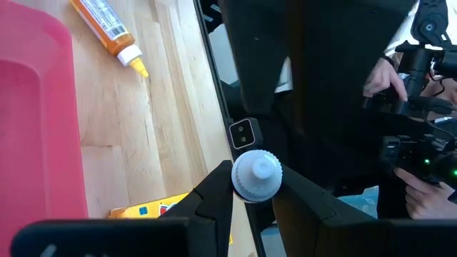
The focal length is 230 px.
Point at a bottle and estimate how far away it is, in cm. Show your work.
Pixel: (97, 13)
Opposite edges: (102, 43), (124, 26)
Span in the image = √((124 − 102)² + (43 − 26)²) = 28 px
Real span ≈ 3.2 cm
Distance = focal length × real span ÷ span in the image = 230 × 3.2 ÷ 28 = 26.3 cm
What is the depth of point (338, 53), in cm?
5.6
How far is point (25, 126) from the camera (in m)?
0.204
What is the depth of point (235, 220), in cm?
35.6
